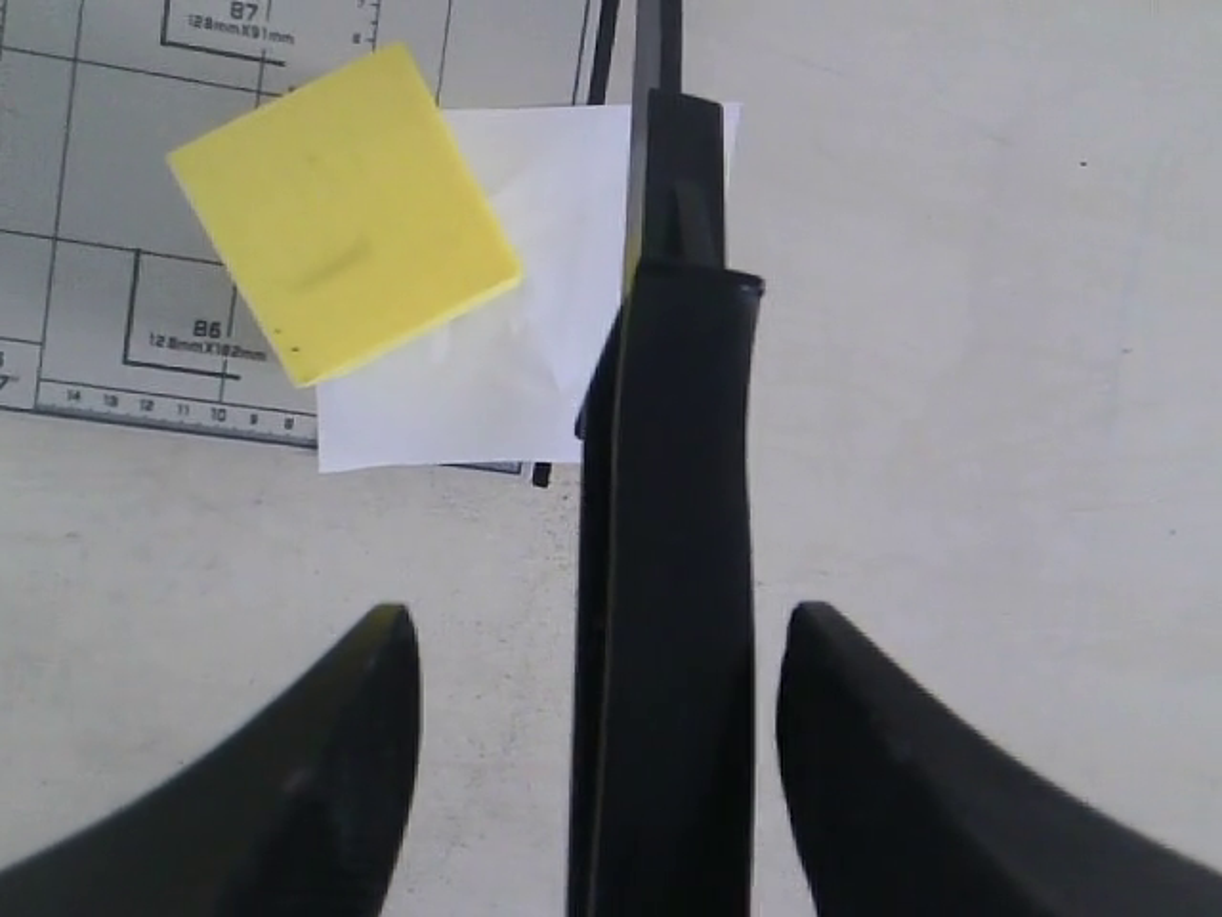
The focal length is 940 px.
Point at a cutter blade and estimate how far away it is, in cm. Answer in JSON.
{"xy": [669, 575], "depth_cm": 10.8}
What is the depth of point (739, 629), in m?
0.107
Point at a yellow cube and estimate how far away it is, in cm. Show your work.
Pixel: (346, 213)
Opposite edges: (284, 96), (409, 339)
Size in pixels = sqrt((409 - 284)^2 + (339 - 96)^2) = 273 px
Physical size: about 6.2 cm
Depth = focal length * physical size / size in pixels = 940 * 6.2 / 273 = 21.3 cm
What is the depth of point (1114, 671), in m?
0.360
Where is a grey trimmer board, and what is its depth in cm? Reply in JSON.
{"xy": [115, 230], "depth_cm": 27.3}
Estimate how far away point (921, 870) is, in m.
0.075
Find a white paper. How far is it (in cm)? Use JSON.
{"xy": [518, 365], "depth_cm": 28.3}
